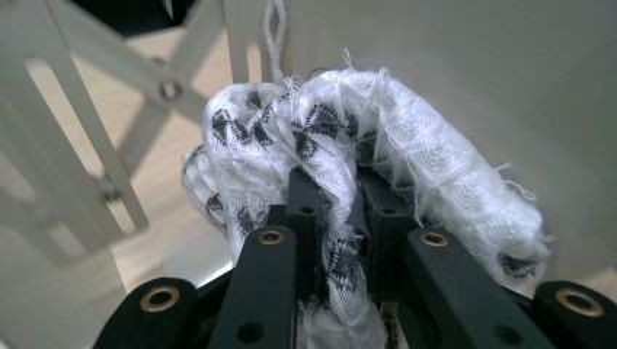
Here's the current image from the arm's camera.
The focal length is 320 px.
### How far from the surface at (304, 98) is the surface at (288, 218)? Measure in millimetres. Format: JSON
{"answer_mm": 38}

### Guess how far the surface at (494, 243) is from the lens. Measure in millimetres. Format: JSON
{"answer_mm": 76}

### Relative to the camera, is the surface at (304, 98) farther off than the surface at (115, 31)? Format: JSON
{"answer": false}

### Is it the surface at (341, 275) or the surface at (456, 102) that's farther from the camera? Format: JSON
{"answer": "surface at (456, 102)"}

### Can you tell if the surface at (288, 218) is more than 100 millimetres away from the camera? Format: JSON
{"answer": false}

### depth of the surface at (592, 176)
Measure in millimetres. Format: JSON
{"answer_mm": 85}

### Can you estimate how far the surface at (494, 243) is from the surface at (592, 176)? Measure in millimetres. Format: JSON
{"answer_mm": 37}

